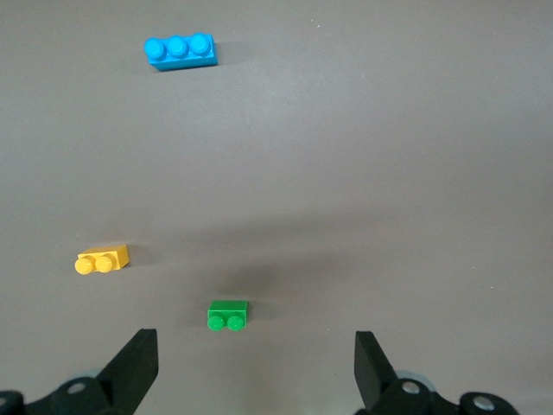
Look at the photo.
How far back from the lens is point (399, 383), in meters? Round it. 0.10 m
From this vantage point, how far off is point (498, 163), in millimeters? 555 mm
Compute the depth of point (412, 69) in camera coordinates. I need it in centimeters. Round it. 52 cm
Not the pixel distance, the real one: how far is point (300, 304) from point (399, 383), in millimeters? 499 mm
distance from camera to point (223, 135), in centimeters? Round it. 53 cm
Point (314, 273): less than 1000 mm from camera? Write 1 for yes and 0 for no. 1
